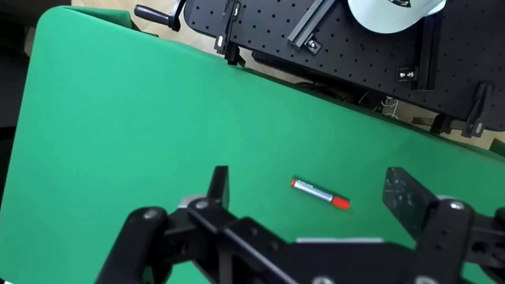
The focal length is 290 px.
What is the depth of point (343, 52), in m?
0.56
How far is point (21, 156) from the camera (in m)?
0.69
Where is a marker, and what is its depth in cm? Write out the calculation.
Position in the image: (339, 202)
Endpoints: (291, 182), (349, 206)
Apparent size = sqrt((349 - 291)^2 + (206 - 182)^2) = 63 px
Physical size: about 13.0 cm
Depth = focal length * physical size / apparent size = 290 * 13.0 / 63 = 59.8 cm
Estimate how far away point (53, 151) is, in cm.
67.8
